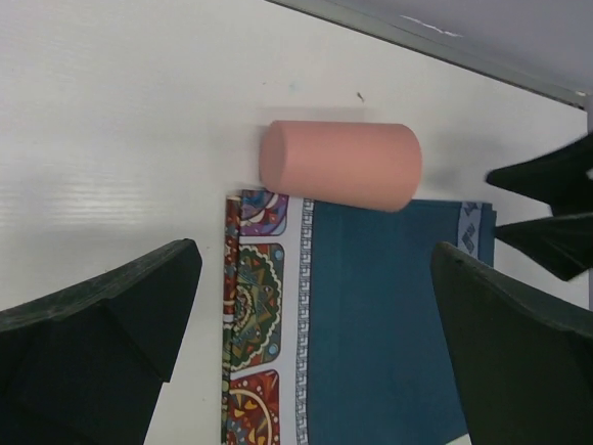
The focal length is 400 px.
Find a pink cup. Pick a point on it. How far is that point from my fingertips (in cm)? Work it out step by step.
Where the fingertips would meet: pixel (313, 246), depth ≈ 15.0 cm
Pink cup: pixel (354, 164), depth ≈ 33.5 cm
Forward = object depth − fingertip depth = 33.5 − 15.0 = 18.5 cm
Right of the fingertips ≈ 2.8 cm
Down from the fingertips ≈ -4.9 cm
Total distance = √(forward² + right² + down²) = √(18.5² + 2.8² + (-4.9)²) = 19.3 cm
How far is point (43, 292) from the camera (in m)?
0.267
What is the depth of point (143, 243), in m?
0.304
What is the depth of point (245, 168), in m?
0.354
